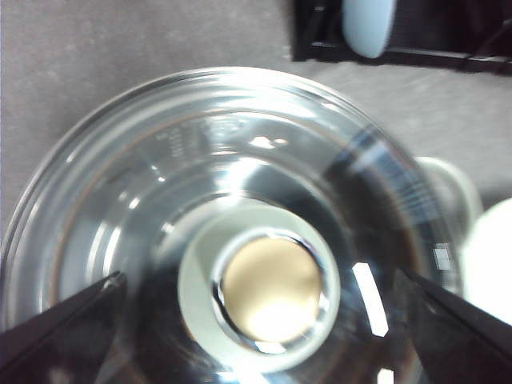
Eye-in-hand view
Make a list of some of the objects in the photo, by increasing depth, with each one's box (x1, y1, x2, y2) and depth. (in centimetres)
glass pot lid: [1, 67, 457, 383]; 16.0 cm
light blue plastic object: [342, 0, 396, 58]; 28.8 cm
black plastic basket: [293, 0, 512, 75]; 40.5 cm

